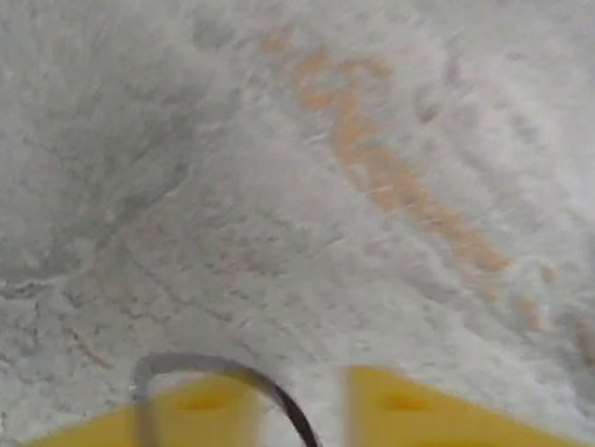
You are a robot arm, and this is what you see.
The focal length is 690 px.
(1) Compute the depth of the point at (489, 170) in camera coordinates.
Solution: 14.8 cm
(2) The point at (274, 81) and the point at (419, 416): which one is nearer to the camera?
Solution: the point at (419, 416)
(3) The point at (7, 391) and the point at (498, 238): which one is nearer to the camera?
Solution: the point at (7, 391)
(4) Can you estimate how far the point at (489, 170) is from the point at (7, 391)?
Solution: 10.5 cm
(5) Work out how far the point at (259, 196) is from the camera's viewpoint.
Solution: 13.6 cm
(6) If I'm looking through this camera, how far away is the point at (98, 313)?
Solution: 13.1 cm
